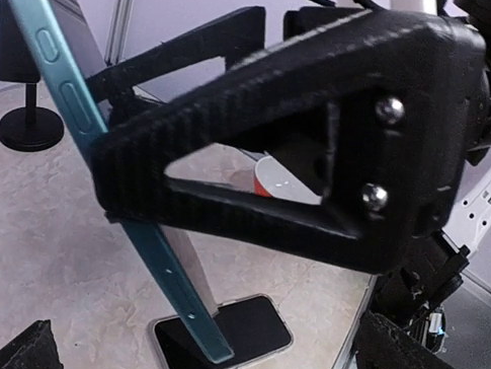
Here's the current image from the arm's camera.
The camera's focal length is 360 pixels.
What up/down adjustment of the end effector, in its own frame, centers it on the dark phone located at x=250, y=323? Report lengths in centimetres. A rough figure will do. Down: 23 centimetres
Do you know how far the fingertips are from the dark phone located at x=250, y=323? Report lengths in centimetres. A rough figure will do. Around 30 centimetres
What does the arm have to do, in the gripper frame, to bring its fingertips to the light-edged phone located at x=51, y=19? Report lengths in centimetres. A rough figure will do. Left: 3 centimetres / up: 9 centimetres / forward: 1 centimetre
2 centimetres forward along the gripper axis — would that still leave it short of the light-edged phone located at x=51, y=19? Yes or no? No
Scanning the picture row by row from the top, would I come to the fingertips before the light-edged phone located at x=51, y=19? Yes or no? No
